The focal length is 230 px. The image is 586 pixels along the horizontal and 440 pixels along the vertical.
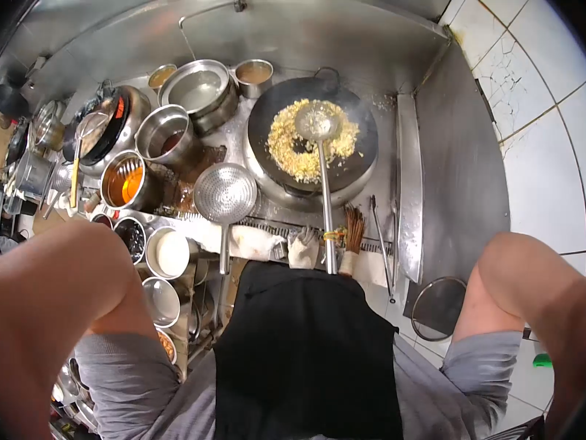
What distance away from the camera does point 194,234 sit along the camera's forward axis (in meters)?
0.769

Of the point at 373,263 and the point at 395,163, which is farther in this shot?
the point at 395,163

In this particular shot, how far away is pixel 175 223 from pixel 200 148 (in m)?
0.323

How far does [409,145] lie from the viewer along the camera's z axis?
83.6 centimetres

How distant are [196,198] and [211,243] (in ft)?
0.566

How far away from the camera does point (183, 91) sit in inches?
35.04

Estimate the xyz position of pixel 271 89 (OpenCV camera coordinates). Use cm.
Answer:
(-7.1, -44.9, 67.7)

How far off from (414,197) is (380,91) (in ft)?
1.859

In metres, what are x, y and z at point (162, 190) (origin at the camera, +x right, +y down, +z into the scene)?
(-0.546, -0.128, 0.821)

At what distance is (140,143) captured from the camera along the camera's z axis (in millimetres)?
668

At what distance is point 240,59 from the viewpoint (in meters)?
0.890

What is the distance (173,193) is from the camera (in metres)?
0.821

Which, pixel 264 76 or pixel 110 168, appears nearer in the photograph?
pixel 110 168

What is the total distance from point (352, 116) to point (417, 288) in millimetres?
676

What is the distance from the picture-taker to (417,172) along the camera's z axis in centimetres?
80.2

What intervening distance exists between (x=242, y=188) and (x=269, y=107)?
31.2 cm

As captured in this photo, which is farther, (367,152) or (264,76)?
(264,76)

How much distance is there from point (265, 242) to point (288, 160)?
0.288 metres

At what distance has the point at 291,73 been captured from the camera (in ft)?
3.020

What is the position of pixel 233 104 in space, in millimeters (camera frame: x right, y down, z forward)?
(-255, -509, 869)

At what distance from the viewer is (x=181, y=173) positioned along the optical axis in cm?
85.2
